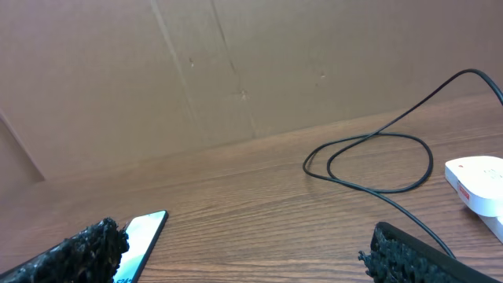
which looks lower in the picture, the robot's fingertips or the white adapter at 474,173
In the picture, the robot's fingertips appear lower than the white adapter at 474,173.
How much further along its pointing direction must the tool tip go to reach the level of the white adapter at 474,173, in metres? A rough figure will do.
Roughly 0.18 m.
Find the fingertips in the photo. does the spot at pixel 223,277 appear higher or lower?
In the photo, the spot at pixel 223,277 appears lower than the fingertips.
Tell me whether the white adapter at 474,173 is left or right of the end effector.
Easy: right.
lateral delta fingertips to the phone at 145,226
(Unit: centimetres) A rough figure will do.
That's 18 cm left.
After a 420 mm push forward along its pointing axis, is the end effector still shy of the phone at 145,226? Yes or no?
No.
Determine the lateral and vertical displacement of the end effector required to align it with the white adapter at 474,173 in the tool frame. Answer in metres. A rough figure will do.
It's 0.25 m right and 0.08 m down in the gripper's frame.
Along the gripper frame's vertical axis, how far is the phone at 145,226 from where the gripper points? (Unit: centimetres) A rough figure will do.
The TCP, moving up or down in the gripper's frame to center on the phone at 145,226, needs to go 25 cm down.
